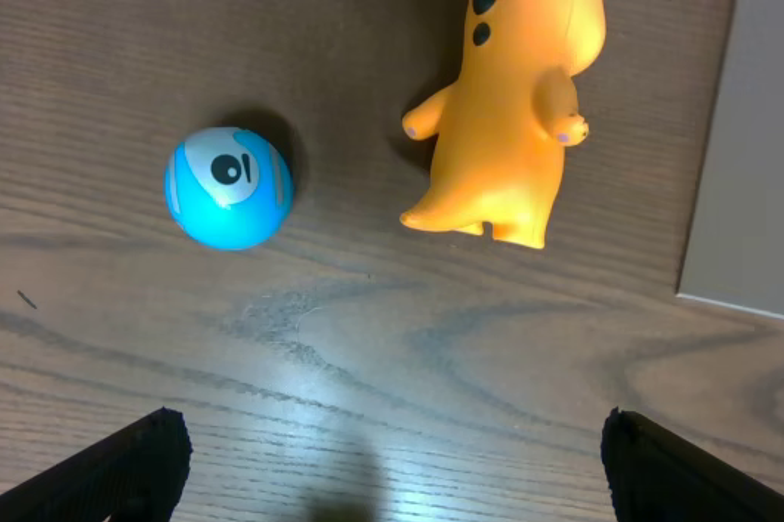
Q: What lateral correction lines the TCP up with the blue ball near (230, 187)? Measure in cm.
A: Probably 6.9 cm to the left.
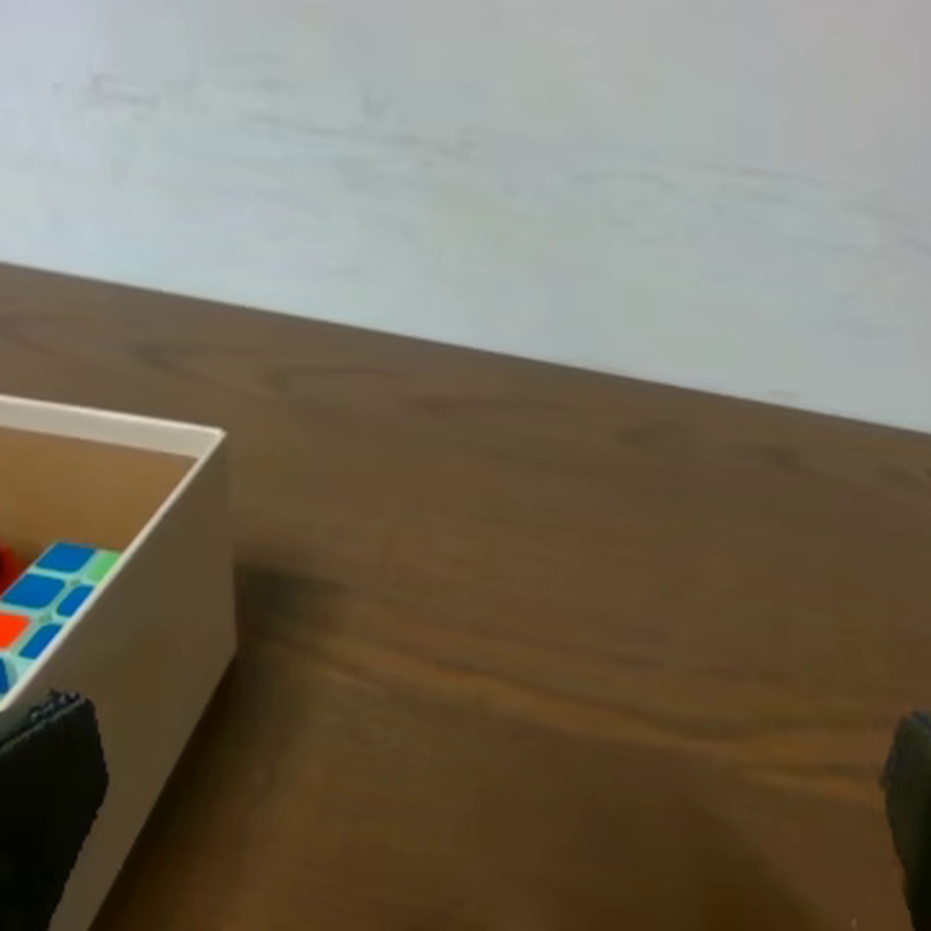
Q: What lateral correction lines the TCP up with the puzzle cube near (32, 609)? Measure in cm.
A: Probably 14.5 cm to the left.
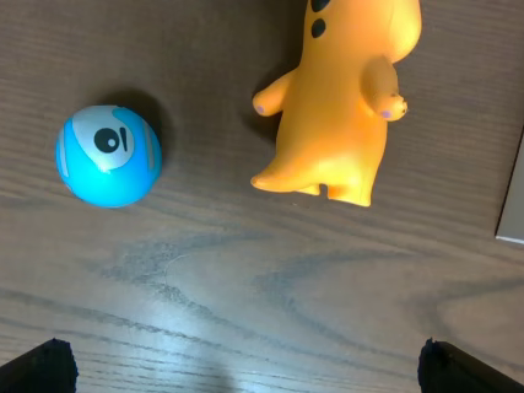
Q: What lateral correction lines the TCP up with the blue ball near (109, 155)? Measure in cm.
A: Probably 6.9 cm to the left.
